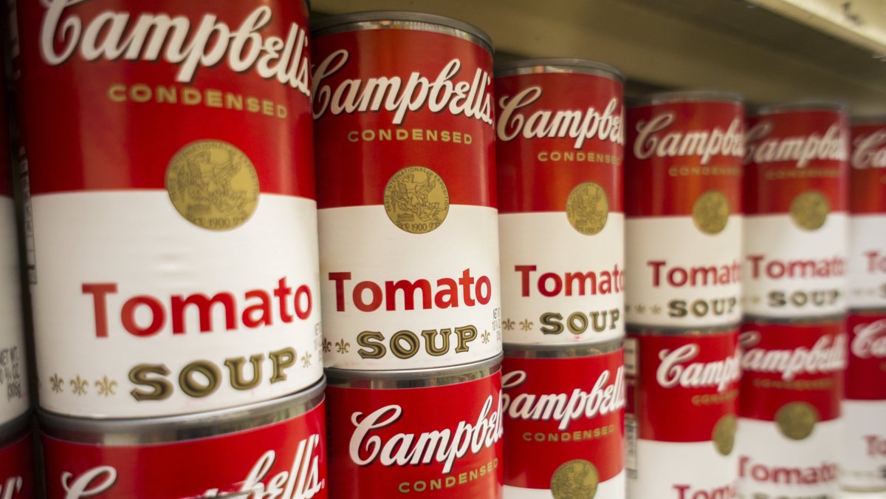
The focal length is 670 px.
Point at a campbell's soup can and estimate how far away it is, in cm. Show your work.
Pixel: (407, 190)
Edges: (393, 12), (415, 366)
Span in pixels = sqrt((415 - 393)^2 + (366 - 12)^2) = 355 px
Real span: about 10.1 cm
Depth = focal length * real span / span in pixels = 670 * 10.1 / 355 = 19.1 cm
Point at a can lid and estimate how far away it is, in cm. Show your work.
Pixel: (181, 423)
Edges: (45, 432), (319, 402)
Span in pixels = sqrt((319 - 45)^2 + (432 - 402)^2) = 276 px
Real span: about 6.4 cm
Depth = focal length * real span / span in pixels = 670 * 6.4 / 276 = 15.5 cm
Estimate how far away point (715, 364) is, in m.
0.276
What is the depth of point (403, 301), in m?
0.189
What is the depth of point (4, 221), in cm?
16.2
